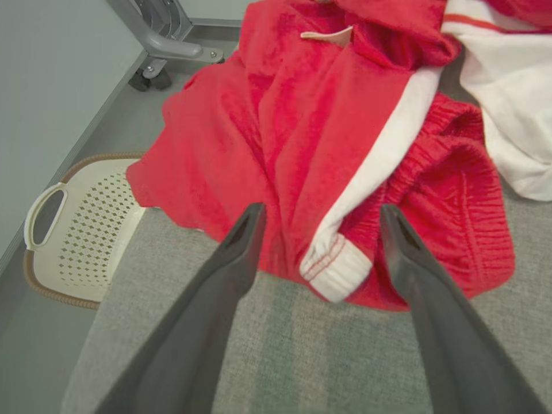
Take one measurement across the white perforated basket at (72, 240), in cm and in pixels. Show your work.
Actual size ~ 24.7 cm
Opposite edges: (47, 295), (113, 153)
Size in the image = sqrt((113 - 47)**2 + (295 - 153)**2) = 157 px
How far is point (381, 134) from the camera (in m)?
0.112
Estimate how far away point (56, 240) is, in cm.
46.8
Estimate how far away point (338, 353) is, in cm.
12.7
